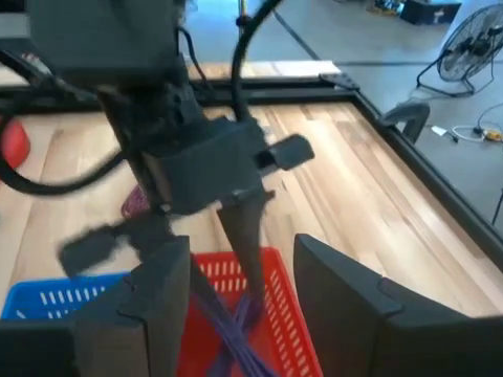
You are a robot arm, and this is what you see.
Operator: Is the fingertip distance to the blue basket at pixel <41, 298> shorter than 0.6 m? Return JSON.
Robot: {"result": true}
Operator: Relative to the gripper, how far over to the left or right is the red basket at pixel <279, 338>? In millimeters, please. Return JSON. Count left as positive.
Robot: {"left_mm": -48}
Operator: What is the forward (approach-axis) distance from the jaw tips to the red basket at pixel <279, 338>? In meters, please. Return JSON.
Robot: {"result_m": 0.136}
